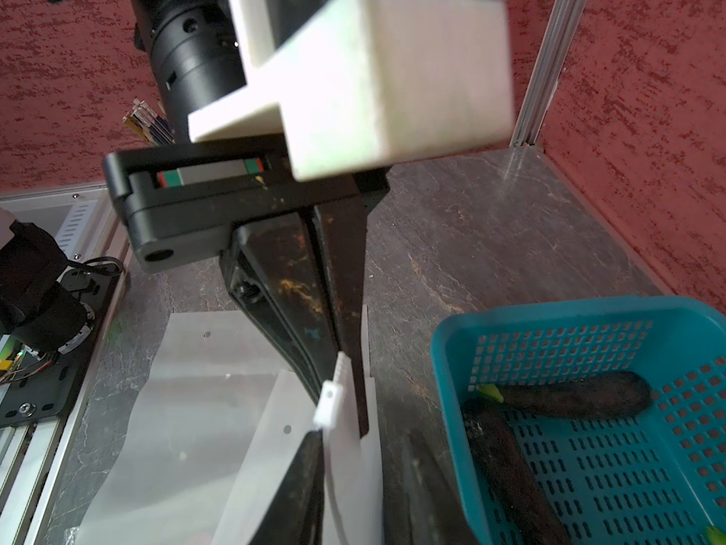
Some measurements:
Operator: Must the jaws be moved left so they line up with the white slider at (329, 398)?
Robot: Yes.
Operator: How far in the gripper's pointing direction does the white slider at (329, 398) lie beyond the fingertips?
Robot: 11 mm.
